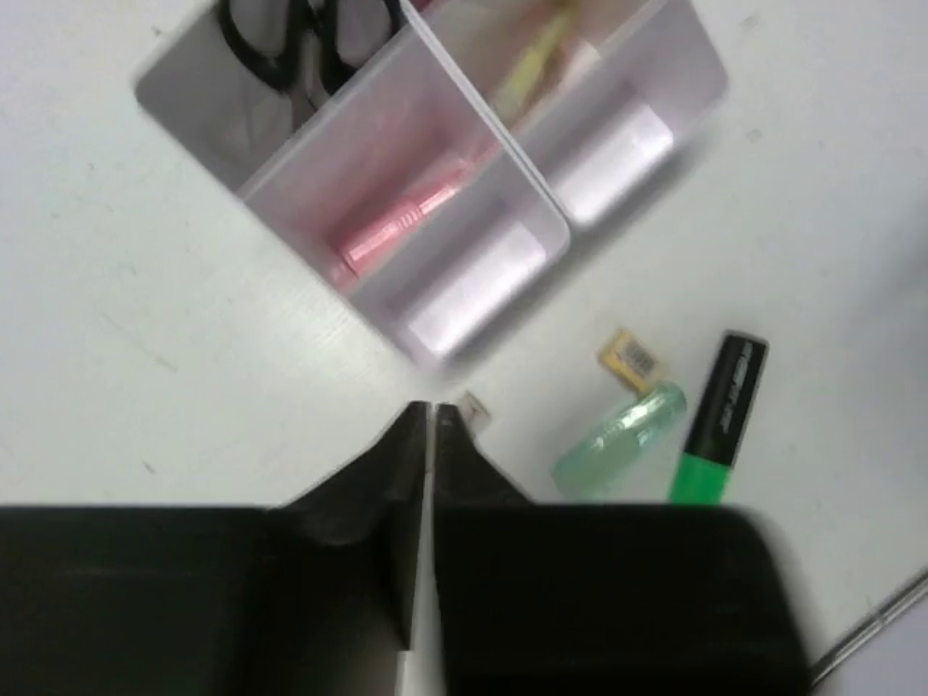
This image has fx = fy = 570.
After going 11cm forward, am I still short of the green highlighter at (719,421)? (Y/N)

N.

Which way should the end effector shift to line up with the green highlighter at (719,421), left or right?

Right, I think.

